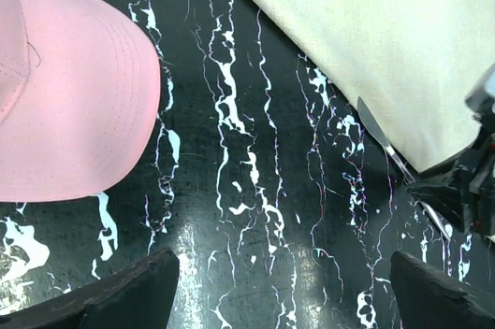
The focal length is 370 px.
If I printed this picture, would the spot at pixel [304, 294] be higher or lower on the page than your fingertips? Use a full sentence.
In the picture, the spot at pixel [304, 294] appears lower than the fingertips.
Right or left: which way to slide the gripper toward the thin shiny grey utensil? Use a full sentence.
The side of the gripper that the thin shiny grey utensil is on is the right.
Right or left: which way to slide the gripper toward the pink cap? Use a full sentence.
The side of the gripper that the pink cap is on is the left.
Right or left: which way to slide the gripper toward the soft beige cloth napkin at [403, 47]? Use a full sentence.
The side of the gripper that the soft beige cloth napkin is on is the right.
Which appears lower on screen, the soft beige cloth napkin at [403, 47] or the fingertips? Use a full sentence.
In the picture, the fingertips appear lower than the soft beige cloth napkin at [403, 47].
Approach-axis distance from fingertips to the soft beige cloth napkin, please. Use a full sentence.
Measured along the approach axis, the fingertips are short of the soft beige cloth napkin by 33.3 centimetres.
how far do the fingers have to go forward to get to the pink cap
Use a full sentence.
Along where the gripper points, the separation between its tips and the pink cap is 12.8 centimetres.
